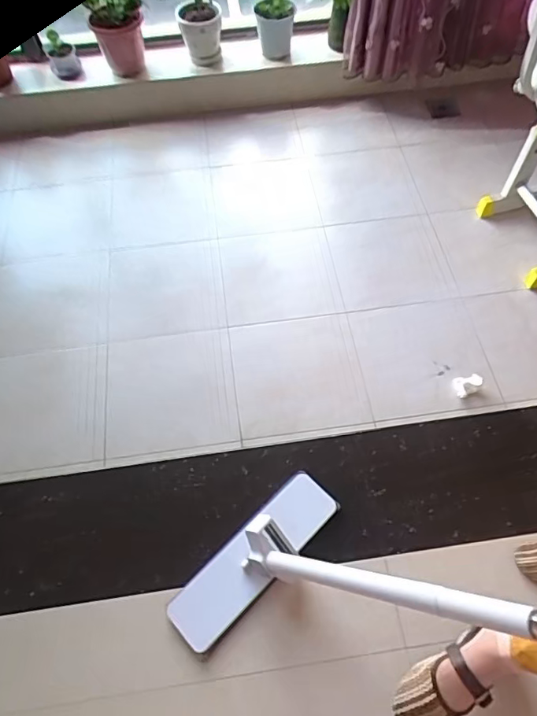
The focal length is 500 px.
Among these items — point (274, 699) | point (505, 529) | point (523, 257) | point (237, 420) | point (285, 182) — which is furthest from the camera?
point (285, 182)

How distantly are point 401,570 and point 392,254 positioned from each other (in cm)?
79.8

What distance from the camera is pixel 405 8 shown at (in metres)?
1.344

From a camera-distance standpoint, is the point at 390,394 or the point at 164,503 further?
the point at 390,394

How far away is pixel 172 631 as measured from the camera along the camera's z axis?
0.864m

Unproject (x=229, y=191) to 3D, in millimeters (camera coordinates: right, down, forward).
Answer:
(-116, -495, 1475)

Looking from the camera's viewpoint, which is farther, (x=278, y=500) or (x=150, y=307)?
(x=150, y=307)

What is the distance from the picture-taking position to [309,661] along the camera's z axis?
2.769ft

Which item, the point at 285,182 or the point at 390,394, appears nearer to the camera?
the point at 390,394

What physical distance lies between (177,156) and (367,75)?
626 millimetres

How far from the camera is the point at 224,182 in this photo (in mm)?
1469

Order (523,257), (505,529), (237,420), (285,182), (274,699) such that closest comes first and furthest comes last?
(274,699)
(505,529)
(237,420)
(523,257)
(285,182)

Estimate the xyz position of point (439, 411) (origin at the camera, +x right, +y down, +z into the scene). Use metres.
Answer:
(0.377, 0.119, 1.091)

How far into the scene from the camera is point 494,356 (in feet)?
3.763

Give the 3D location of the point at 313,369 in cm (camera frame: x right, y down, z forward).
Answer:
(10.5, 2.6, 114.8)

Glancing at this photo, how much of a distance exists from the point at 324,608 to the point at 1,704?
0.565 meters

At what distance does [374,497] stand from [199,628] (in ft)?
1.305

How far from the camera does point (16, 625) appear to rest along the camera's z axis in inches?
35.67

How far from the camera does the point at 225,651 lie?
84.7cm

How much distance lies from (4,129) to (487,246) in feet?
4.936

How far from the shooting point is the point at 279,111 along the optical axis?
5.109 feet

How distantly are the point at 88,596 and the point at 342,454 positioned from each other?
1.793ft

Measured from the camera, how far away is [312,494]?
3.163 ft
